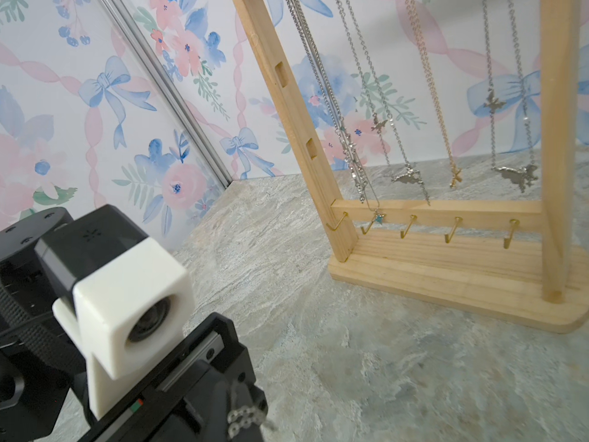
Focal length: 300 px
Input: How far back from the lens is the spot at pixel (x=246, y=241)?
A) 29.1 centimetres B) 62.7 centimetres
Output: B) 62.7 centimetres
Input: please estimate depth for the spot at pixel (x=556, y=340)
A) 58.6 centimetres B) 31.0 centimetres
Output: B) 31.0 centimetres
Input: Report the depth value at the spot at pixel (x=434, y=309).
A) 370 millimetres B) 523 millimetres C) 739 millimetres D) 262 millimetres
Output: A) 370 millimetres
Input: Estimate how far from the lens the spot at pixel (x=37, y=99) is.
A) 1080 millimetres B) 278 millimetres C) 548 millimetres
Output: C) 548 millimetres
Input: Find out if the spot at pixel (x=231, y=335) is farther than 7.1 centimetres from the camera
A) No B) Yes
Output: B) Yes
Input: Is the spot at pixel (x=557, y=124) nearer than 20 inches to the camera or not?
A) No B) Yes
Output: B) Yes
